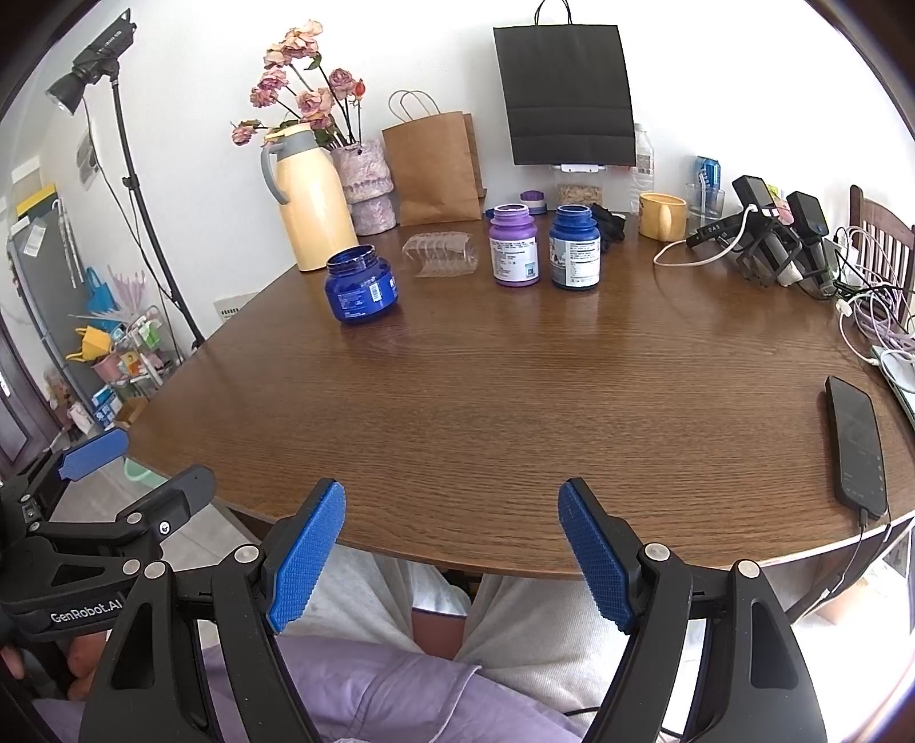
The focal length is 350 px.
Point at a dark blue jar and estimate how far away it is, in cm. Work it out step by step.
Position in the image: (360, 287)
Endpoints: (326, 294), (392, 272)
Size in pixels = √((392 − 326)² + (294 − 272)²) = 70 px
True size ≈ 8.4 cm
Distance from the camera = focal length × true size / size in pixels = 350 × 8.4 / 70 = 42.0 cm
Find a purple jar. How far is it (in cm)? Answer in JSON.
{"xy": [513, 230], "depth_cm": 38.5}
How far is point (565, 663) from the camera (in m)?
0.204
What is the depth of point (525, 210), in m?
0.379
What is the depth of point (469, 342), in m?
0.352
